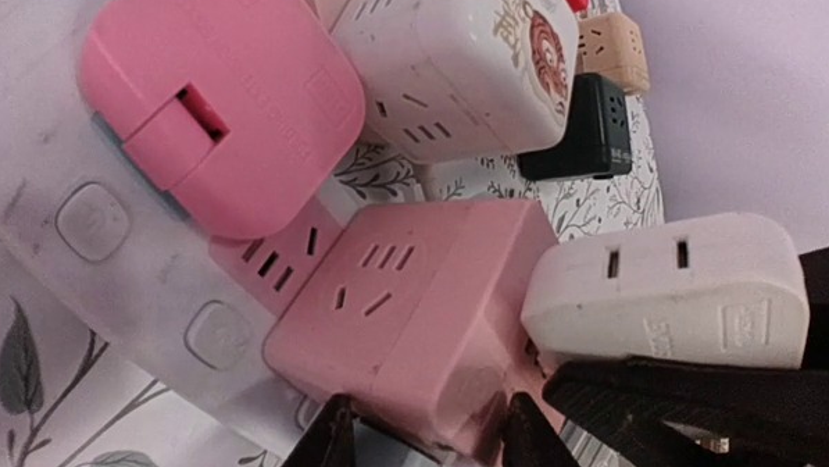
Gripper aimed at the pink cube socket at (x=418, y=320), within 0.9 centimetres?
no

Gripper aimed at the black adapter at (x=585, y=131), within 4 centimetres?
no

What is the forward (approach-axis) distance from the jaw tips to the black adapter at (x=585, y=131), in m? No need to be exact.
Approximately 0.18 metres.

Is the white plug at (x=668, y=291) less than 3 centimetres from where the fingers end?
no

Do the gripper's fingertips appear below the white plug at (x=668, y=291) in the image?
Yes.

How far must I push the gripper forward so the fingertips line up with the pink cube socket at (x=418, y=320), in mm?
The pink cube socket at (x=418, y=320): 10 millimetres.

